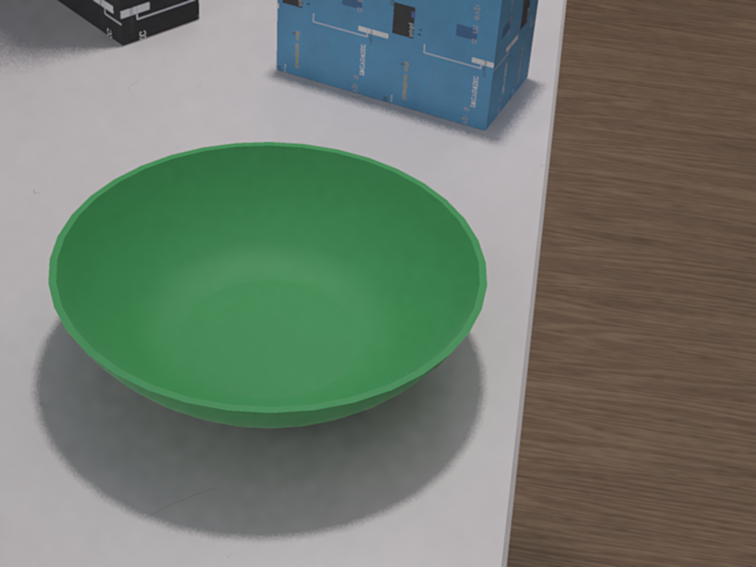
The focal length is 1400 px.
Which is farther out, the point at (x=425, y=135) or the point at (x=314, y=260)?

The point at (x=425, y=135) sits farther back.

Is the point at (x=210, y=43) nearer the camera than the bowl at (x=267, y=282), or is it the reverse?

Should be the bowl at (x=267, y=282).

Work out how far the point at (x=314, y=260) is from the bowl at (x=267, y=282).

Looks like 2.4 cm.

